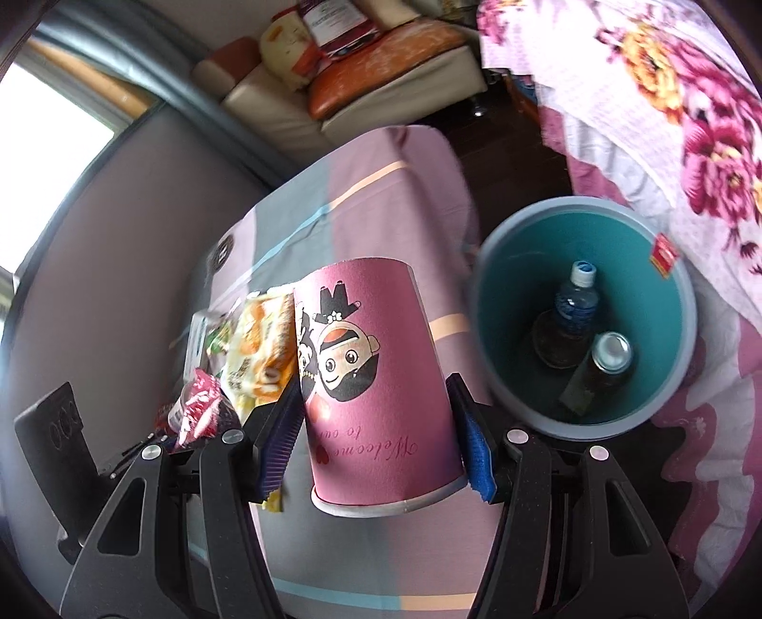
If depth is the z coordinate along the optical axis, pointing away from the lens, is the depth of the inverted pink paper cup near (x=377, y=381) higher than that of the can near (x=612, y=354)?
no
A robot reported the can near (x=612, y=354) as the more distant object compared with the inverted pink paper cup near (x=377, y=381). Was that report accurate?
yes
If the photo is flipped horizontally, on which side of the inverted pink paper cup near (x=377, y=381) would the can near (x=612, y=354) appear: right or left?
left
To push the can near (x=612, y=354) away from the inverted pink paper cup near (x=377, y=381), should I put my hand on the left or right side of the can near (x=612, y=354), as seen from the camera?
left
